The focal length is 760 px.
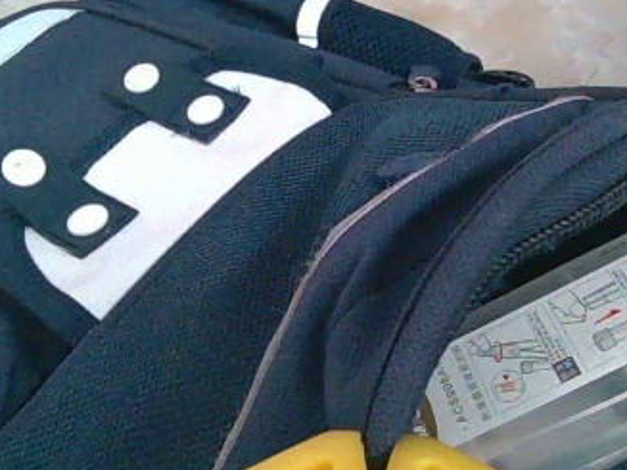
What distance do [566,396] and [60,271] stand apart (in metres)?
0.163

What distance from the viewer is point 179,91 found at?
11.50 inches

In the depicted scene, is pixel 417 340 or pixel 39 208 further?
pixel 39 208

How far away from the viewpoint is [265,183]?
0.235 meters

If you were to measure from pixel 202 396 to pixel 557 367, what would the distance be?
9.3 cm

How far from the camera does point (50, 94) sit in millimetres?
308

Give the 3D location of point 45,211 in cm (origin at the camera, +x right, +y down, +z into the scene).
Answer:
(-9.1, -0.8, 26.4)

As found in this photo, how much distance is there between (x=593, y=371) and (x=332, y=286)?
6.9cm

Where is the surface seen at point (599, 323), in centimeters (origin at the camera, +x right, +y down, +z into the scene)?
(6.6, 2.0, 17.0)

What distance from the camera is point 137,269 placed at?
243mm

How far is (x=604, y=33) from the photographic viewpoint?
40.3cm

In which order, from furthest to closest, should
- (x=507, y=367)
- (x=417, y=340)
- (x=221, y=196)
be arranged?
(x=221, y=196) → (x=507, y=367) → (x=417, y=340)

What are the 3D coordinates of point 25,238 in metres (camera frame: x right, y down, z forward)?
(-0.096, 0.001, 0.261)

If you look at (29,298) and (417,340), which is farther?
(29,298)

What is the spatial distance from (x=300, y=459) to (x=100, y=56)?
0.272 metres

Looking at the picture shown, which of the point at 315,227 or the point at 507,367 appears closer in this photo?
the point at 507,367

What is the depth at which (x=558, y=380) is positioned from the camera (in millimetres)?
167

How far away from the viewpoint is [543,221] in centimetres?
11.6

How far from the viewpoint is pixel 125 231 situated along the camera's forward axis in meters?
0.254

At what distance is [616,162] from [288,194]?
122 mm

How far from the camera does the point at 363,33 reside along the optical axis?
1.102ft

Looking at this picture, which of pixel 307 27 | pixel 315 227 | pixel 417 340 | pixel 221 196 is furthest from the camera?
pixel 307 27

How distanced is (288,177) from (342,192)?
0.023 m
